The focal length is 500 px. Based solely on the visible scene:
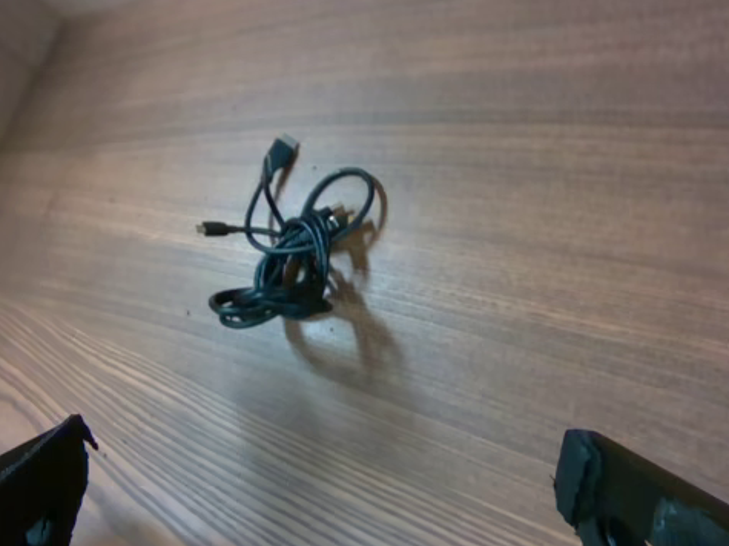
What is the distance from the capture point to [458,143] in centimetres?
41.2

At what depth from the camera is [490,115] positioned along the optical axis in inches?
16.07

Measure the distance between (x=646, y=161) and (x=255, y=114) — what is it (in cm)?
37.6

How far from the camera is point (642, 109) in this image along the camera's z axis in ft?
1.171

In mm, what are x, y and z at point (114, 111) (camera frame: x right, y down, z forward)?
(-353, -229, 674)

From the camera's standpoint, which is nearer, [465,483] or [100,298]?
[465,483]

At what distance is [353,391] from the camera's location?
14.83 inches

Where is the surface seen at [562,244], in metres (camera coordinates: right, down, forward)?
(0.134, -0.019, 0.349)

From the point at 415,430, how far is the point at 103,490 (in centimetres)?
31.2

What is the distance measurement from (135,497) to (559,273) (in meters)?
0.400

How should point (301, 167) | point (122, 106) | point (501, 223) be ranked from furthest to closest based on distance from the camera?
point (122, 106), point (301, 167), point (501, 223)

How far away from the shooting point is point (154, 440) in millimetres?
443

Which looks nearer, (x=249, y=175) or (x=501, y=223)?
(x=501, y=223)

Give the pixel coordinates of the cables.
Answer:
(289, 249)

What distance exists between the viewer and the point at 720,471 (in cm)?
27.4

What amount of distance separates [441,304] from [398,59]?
0.818ft

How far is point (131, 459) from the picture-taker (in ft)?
1.467

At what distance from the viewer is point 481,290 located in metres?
0.362
